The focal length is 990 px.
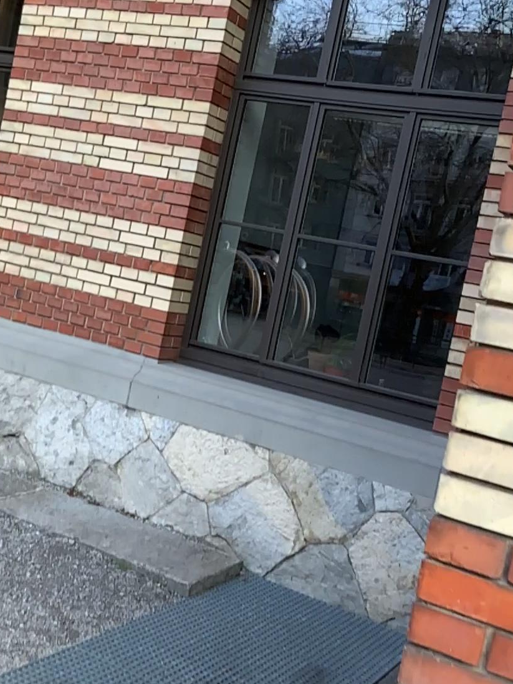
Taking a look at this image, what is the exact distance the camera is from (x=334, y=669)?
14.2ft

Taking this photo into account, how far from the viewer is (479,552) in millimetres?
1578

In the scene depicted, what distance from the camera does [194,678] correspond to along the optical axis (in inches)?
157

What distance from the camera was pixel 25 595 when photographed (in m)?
4.41

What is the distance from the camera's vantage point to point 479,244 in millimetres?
1614

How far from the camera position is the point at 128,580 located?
4.84 m

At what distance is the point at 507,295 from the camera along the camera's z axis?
5.13 feet

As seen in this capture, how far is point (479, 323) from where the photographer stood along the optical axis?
1.59 metres

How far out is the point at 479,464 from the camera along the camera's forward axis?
1.59m
